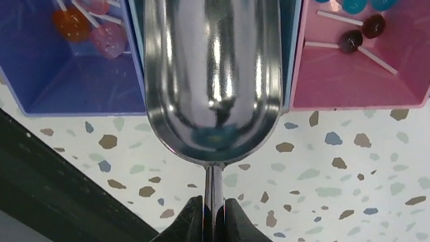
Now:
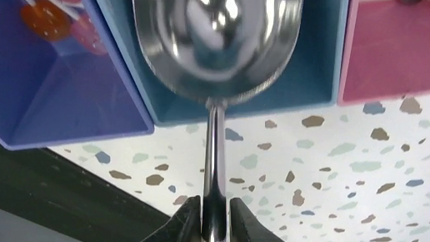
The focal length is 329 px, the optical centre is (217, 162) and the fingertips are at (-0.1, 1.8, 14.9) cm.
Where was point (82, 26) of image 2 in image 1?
[99, 33]
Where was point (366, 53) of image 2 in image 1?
[318, 86]
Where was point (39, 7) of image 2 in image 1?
[69, 13]
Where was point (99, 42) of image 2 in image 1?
[111, 48]
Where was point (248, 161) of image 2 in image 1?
[230, 179]
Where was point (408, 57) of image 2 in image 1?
[347, 91]
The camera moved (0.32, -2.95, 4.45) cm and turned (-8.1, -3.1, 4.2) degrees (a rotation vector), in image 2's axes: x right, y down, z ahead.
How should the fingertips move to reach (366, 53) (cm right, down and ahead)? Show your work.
Same point in image 1: (318, 86)
Lens distortion: small
Corrected for the turn = (318, 86) rotated by (8.1, 3.1, -4.2) degrees = (335, 25)
Parallax in x = 335 - 366 = -31 px
Pixels from centre = 335 - 217 = 118 px
Depth = (focal length × move right - pixels from centre × move ahead) / parallax = (329 × 0.32 - 118 × 4.45) / (-31) = (105.28 - 525.1) / (-31) = -419.82 / (-31) = 13.5 cm
Right of the camera = (x - centre x) × depth / focal length = (366 - 217) × 13.5 / 329 = 6.1 cm
Down from the camera = (y - centre y) × depth / focal length = (53 - 162) × 13.5 / 329 = -4.5 cm
Offset = (right, down, depth) - fingertips = (6.1, -4.5, 13.5) - (-0.1, 1.8, 14.9) = (6.2, -6.3, -1.4) cm
Between the fingers? no
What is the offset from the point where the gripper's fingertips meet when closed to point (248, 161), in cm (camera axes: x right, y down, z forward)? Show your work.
Same point in image 1: (230, 179)
Lens distortion: small
Corrected for the turn = (230, 179) rotated by (8.1, 3.1, -4.2) degrees = (247, 131)
Parallax in y = 131 - 161 = -30 px
Pixels from centre = 131 - 162 = -31 px
Depth = (focal length × move down - pixels from centre × move ahead) / parallax = (329 × (-2.95) - (-31) × 4.45) / (-30) = (-970.55 - (-137.95)) / (-30) = -832.6 / (-30) = 27.8 cm
Right of the camera = (x - centre x) × depth / focal length = (248 - 217) × 27.8 / 329 = 2.6 cm
Down from the camera = (y - centre y) × depth / focal length = (161 - 162) × 27.8 / 329 = -0.1 cm
Offset = (right, down, depth) - fingertips = (2.6, -0.1, 27.8) - (-0.1, 1.8, 14.9) = (2.7, -1.9, 12.9) cm
Between the fingers? no
